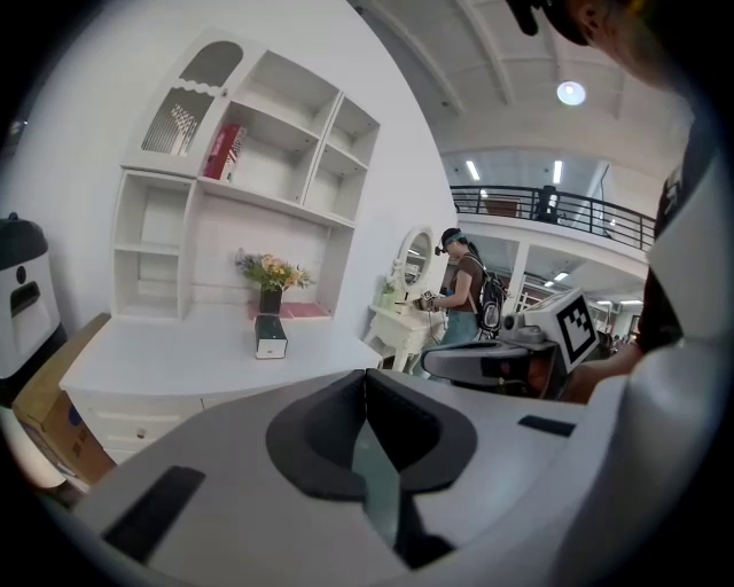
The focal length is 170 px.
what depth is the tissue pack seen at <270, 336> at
18.7 inches.
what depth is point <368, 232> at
48.6 inches.
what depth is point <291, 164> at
29.7 inches.
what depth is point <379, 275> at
56.9 inches.
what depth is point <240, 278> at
30.5 inches.
